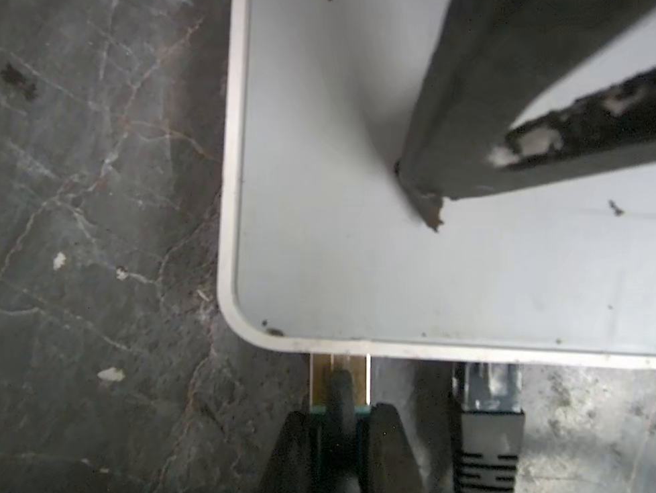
(1) Were the photo printed and hung upside down on a wall, which of the black plug at 485,412 or the switch at 501,273 would be seen nearer the floor?
Solution: the switch
(2) If this photo were rotated a quarter turn anticlockwise, which part would the switch at 501,273 end up in, top or bottom?
Solution: top
(3) Suppose I mirror this picture across its horizontal axis. Would the black plug at 485,412 then appear on the left or right?
Solution: right
